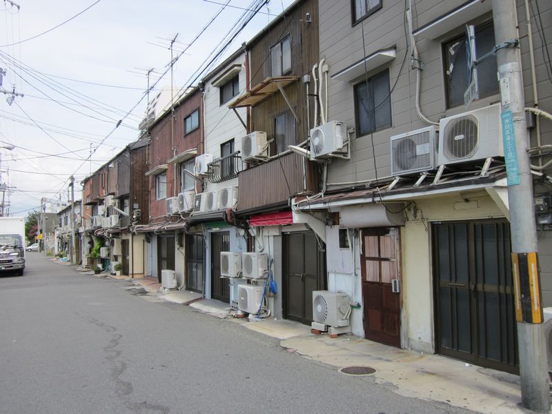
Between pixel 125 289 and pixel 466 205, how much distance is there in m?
17.0

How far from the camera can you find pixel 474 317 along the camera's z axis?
259 inches

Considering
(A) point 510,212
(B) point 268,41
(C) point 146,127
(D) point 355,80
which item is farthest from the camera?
(C) point 146,127

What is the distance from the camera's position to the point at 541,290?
17.0 ft

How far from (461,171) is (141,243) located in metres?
22.3

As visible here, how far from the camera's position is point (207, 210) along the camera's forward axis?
14.6 m

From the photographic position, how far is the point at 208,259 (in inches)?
620

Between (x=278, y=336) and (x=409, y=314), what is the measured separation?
3.07 meters

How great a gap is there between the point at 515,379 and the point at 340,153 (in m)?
5.04

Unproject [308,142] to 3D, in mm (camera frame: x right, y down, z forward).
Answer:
(738, -1484, 9703)

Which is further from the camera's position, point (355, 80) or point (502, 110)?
point (355, 80)

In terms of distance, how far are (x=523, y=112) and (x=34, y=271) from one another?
34.4 m

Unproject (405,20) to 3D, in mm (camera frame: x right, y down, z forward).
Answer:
(2369, -3417, 7723)

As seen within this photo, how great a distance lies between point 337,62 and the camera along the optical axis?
9.41 m

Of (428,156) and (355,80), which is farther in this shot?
(355,80)

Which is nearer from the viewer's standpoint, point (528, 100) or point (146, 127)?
point (528, 100)

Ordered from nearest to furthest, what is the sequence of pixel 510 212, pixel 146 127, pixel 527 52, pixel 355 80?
pixel 510 212
pixel 527 52
pixel 355 80
pixel 146 127

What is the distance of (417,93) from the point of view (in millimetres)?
7383

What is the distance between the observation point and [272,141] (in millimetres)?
11828

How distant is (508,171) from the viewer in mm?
4914

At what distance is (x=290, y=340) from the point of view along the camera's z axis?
880 centimetres

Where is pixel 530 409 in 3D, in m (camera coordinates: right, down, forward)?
(2.83, 2.25, 4.69)

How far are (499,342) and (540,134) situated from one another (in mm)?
3036
